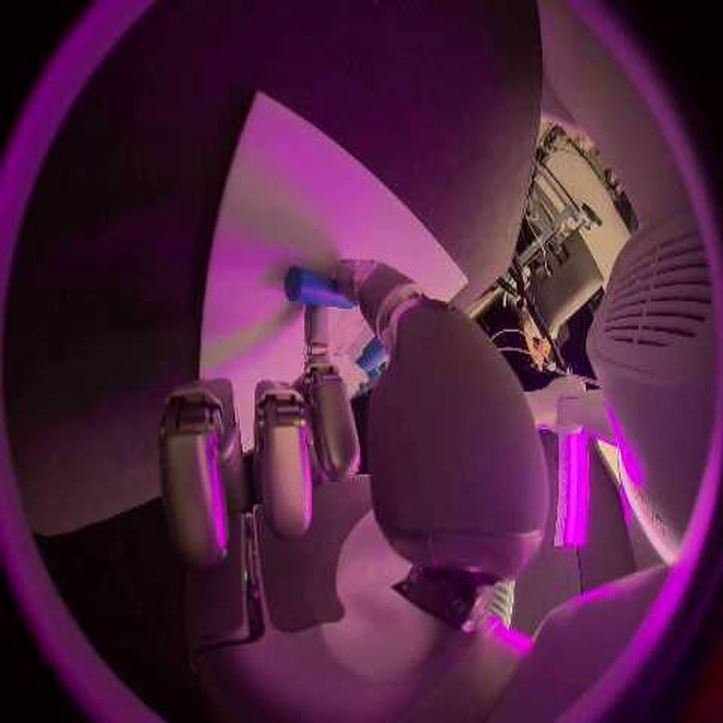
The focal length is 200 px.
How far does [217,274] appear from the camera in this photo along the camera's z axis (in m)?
0.07

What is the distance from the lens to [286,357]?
162mm

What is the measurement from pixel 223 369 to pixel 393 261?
136mm

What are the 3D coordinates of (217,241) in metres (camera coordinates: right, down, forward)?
(-0.052, -0.036, 0.061)

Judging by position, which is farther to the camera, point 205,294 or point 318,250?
point 318,250

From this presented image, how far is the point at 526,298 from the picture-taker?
651mm

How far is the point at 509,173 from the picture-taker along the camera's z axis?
0.420 feet

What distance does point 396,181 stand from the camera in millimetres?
88

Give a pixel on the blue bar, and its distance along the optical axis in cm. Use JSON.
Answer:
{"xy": [309, 285], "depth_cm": 9.8}

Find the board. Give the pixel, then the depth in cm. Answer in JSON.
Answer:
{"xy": [288, 181], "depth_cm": 6.0}

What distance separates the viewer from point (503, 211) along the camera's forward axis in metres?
0.18

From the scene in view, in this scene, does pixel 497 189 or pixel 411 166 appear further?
pixel 497 189

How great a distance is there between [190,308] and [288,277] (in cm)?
5.0

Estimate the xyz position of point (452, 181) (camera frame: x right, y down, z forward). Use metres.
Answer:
(0.066, -0.098, 0.108)

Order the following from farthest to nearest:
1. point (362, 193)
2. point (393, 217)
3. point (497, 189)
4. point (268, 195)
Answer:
point (497, 189) → point (393, 217) → point (362, 193) → point (268, 195)

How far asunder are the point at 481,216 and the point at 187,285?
0.24 metres

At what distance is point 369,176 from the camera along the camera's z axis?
77 millimetres

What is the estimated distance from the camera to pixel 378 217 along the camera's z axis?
0.10m

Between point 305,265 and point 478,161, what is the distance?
0.14 metres
